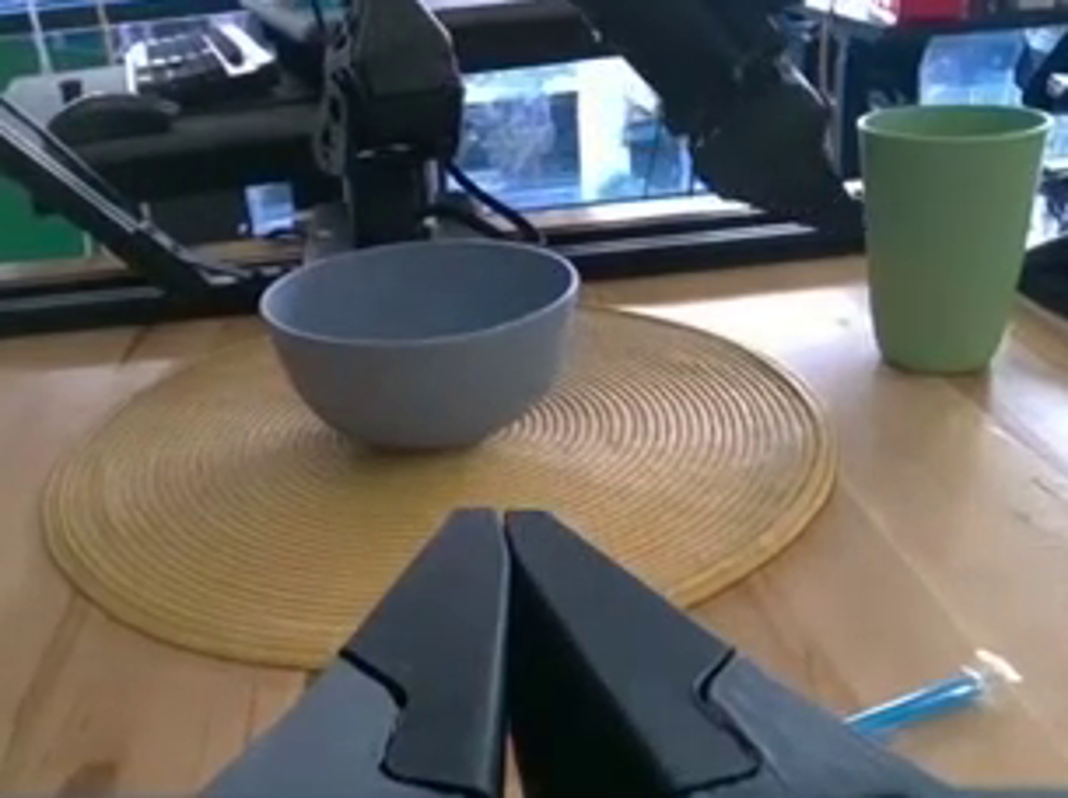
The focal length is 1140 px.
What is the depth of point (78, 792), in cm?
34.2
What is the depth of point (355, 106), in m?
0.693
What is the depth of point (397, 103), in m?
0.692
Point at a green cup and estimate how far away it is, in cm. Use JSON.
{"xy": [950, 159], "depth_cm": 52.2}
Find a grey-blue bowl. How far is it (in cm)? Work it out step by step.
Position in the image: (449, 355)
Endpoints: (277, 355), (567, 337)
Size in the image = sqrt((567 - 277)**2 + (355 - 337)**2) = 291 px
Physical size ~ 12.7 cm
Depth = focal length * physical size / size in the image = 1140 * 12.7 / 291 = 49.8 cm
